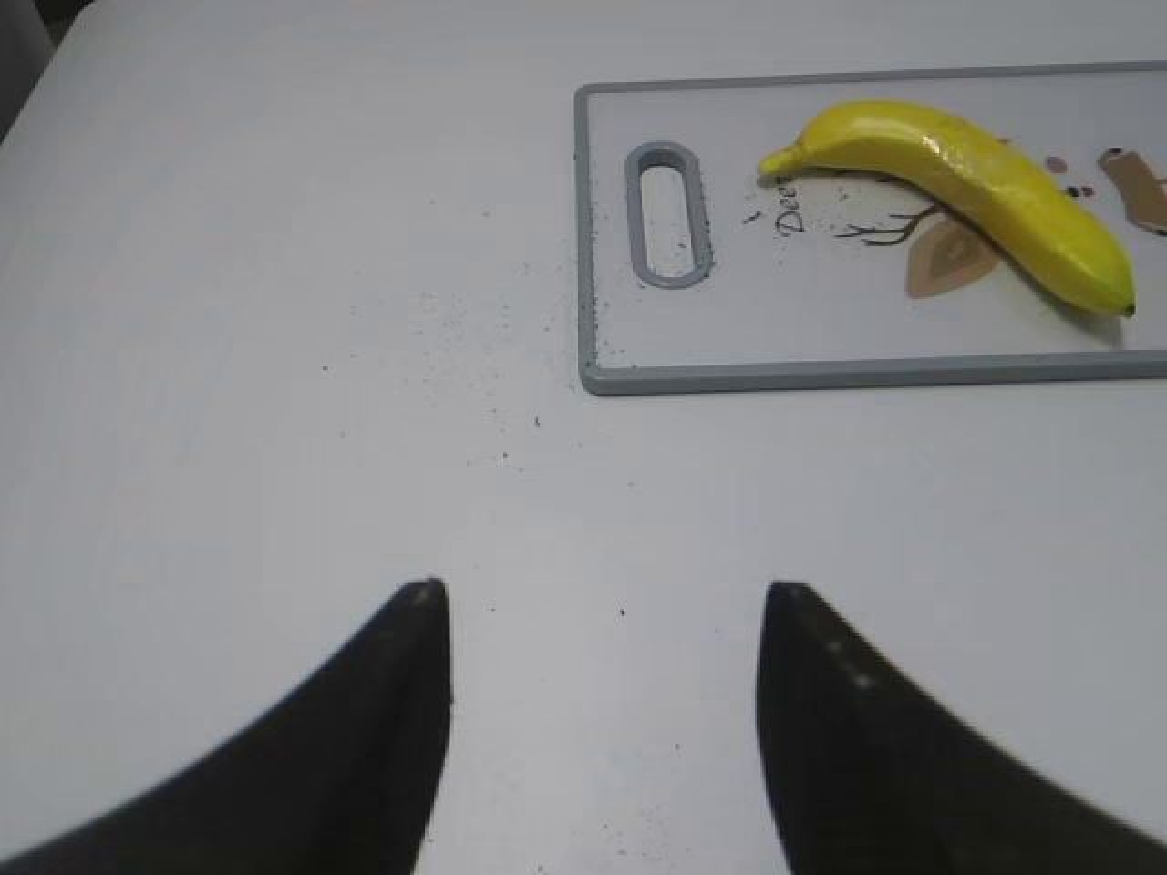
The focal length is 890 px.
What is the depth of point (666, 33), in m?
0.579
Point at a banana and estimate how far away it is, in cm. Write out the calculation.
Position in the image: (965, 172)
Edge pixels: (807, 128), (1125, 255)
Span in the image = √((1125 - 807)² + (255 - 128)²) = 342 px
True span ≈ 16.3 cm
Depth = focal length · true span / span in the image = 890 · 16.3 / 342 = 42.4 cm
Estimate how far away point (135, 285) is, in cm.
47.6
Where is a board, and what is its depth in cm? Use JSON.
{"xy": [602, 239], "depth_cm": 46.9}
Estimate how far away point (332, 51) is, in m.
0.594
